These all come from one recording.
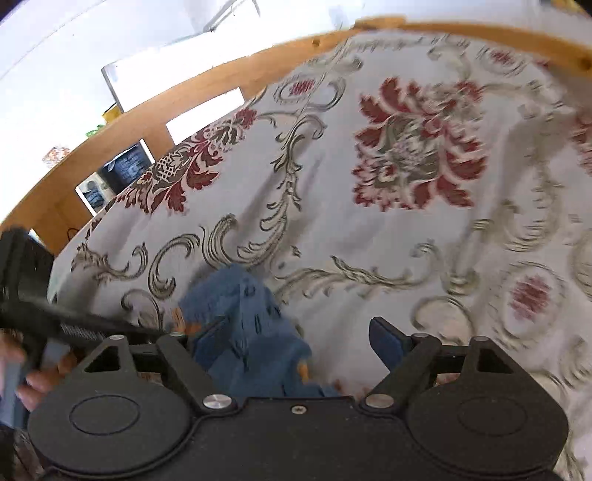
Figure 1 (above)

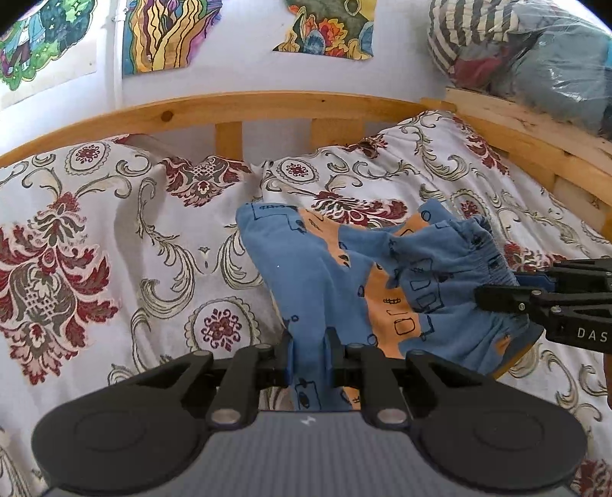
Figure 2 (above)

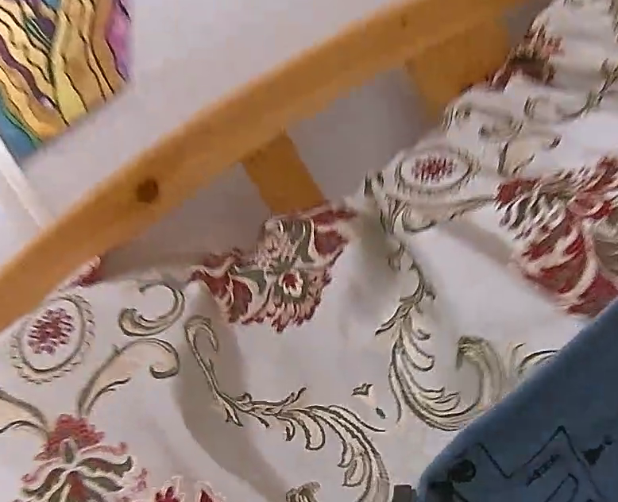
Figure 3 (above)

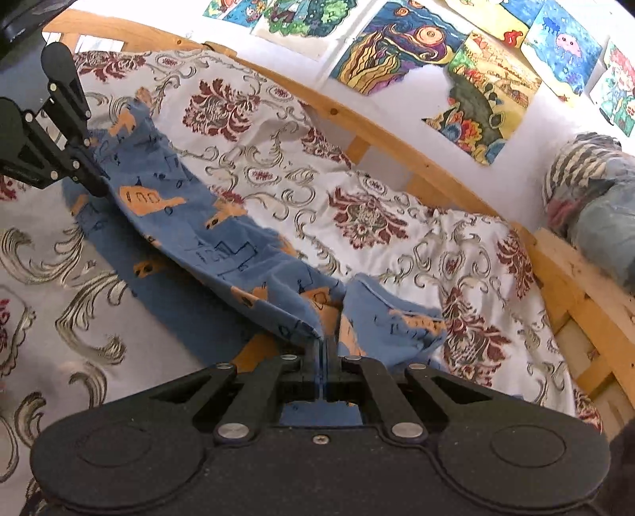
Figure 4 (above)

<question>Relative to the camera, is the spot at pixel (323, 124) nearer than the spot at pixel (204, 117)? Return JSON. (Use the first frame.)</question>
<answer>{"estimate": true}</answer>
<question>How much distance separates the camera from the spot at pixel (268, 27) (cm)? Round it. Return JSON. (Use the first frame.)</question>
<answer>{"estimate_cm": 85}</answer>
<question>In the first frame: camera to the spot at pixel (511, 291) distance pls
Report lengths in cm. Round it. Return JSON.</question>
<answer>{"estimate_cm": 18}</answer>
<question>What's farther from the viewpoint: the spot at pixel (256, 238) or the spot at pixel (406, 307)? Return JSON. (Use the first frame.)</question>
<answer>{"estimate": "spot at pixel (256, 238)"}</answer>
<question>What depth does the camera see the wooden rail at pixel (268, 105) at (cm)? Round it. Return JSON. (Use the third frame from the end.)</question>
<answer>{"estimate_cm": 45}</answer>
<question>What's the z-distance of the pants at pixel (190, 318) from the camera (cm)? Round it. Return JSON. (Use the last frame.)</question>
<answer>{"estimate_cm": 20}</answer>
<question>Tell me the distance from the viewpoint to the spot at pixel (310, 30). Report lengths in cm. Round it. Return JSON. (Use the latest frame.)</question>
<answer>{"estimate_cm": 68}</answer>
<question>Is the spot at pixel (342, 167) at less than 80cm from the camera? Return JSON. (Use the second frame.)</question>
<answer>{"estimate": true}</answer>
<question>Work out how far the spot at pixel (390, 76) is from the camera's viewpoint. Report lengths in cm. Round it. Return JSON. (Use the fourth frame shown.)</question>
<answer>{"estimate_cm": 70}</answer>
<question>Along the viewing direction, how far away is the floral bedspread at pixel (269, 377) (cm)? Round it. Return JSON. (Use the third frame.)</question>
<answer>{"estimate_cm": 38}</answer>
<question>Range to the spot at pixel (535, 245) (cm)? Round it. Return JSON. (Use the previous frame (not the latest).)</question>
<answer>{"estimate_cm": 36}</answer>
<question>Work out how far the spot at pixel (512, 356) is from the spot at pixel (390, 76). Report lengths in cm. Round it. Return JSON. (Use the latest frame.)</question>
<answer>{"estimate_cm": 78}</answer>
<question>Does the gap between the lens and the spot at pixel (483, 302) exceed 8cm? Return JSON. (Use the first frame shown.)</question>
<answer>{"estimate": true}</answer>
